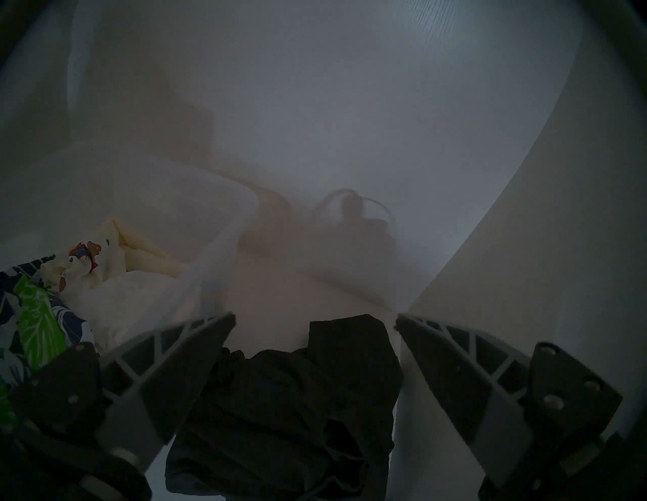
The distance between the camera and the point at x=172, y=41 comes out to 33 centimeters.
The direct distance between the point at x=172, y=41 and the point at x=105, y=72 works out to 21 centimeters.
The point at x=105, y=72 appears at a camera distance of 39 centimeters.
